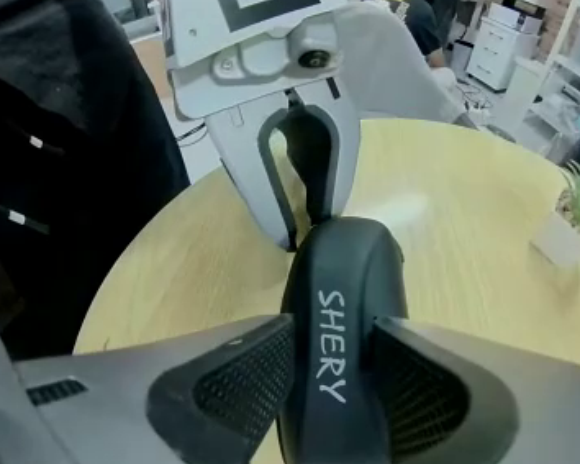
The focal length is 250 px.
**Question:** Which has more distance from the camera: the pale wood-grain table located at <505, 281> or the spot at <341, 423>? Tell me briefly.
**Answer:** The pale wood-grain table located at <505, 281> is the more distant one.

